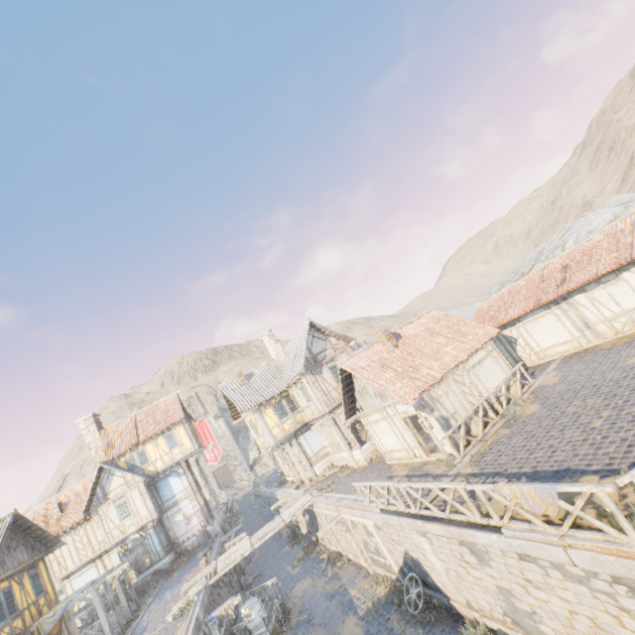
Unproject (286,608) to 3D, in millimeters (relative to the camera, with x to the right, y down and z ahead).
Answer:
(-1560, 14539, 15852)

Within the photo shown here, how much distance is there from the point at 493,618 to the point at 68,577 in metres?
31.5

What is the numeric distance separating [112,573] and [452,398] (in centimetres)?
2117

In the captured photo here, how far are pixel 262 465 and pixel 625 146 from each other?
332 feet

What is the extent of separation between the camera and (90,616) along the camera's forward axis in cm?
2427

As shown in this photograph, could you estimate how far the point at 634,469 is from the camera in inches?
214

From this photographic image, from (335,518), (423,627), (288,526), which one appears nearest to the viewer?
(423,627)

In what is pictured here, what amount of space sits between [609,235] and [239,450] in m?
62.1

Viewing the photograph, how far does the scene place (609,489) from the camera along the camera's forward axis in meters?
5.42

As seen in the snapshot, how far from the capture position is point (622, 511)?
20.9ft

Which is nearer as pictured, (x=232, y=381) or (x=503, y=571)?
(x=503, y=571)

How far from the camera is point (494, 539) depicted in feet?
25.7

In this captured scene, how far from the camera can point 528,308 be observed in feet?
55.5

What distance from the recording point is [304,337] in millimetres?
21984

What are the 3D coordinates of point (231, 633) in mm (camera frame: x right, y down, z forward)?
(-4346, 16003, 16078)

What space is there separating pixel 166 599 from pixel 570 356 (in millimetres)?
26331

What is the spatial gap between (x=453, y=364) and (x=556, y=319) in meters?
6.85

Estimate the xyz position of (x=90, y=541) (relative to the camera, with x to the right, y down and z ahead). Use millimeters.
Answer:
(-18130, 17892, 25391)

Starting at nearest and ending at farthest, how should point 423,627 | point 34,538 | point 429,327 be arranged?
point 423,627 < point 429,327 < point 34,538

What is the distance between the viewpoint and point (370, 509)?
1326cm

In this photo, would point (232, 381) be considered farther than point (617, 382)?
Yes

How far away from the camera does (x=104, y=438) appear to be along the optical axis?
28.2 meters

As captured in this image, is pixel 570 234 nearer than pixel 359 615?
No
